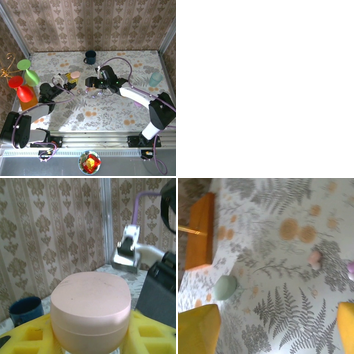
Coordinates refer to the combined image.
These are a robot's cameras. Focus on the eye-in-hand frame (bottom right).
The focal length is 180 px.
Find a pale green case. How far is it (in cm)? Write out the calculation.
Position in the image: (225, 287)
Opposite edges: (216, 300), (232, 276)
Span in pixels = √((232 - 216)² + (300 - 276)²) = 29 px
Real span ≈ 6.0 cm
Distance from the camera = focal length · real span / span in pixels = 180 · 6.0 / 29 = 37.2 cm
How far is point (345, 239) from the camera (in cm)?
24.4
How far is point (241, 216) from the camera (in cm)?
41.4
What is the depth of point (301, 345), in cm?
25.6
